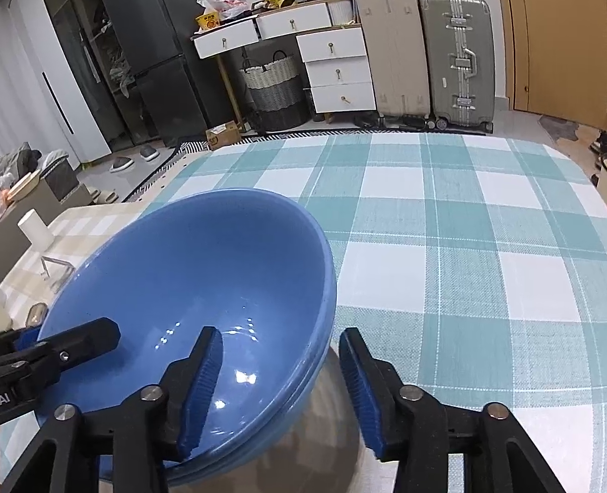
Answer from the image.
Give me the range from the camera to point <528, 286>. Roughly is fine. It's about 9 inches away.
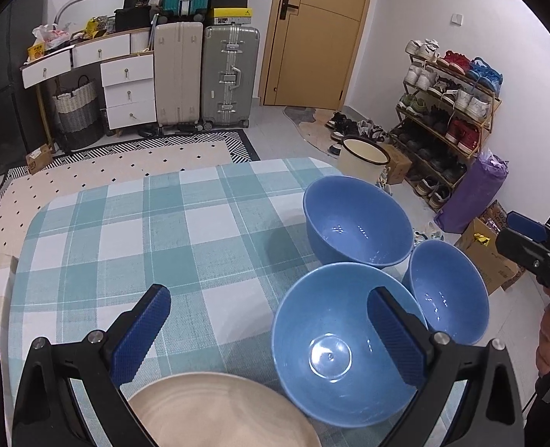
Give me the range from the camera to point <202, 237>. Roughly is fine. It's about 16 inches away.
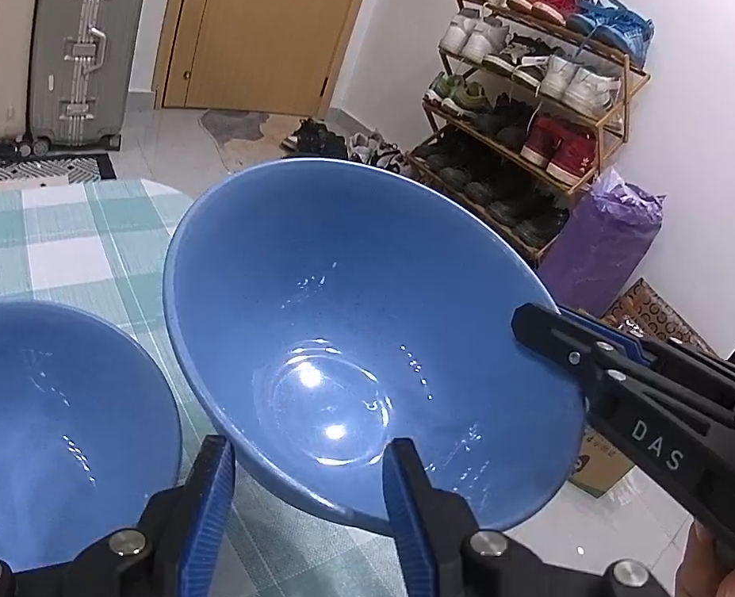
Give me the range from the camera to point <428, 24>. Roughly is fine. It's about 91 inches away.
